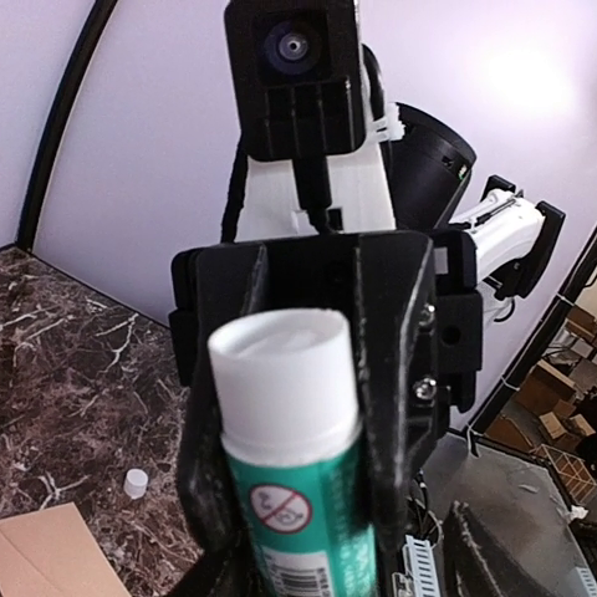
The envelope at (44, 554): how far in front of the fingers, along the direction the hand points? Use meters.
Approximately 0.087 m.
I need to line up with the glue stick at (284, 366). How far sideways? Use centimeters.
My estimate is 1.0 cm left.
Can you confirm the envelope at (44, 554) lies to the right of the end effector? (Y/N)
N
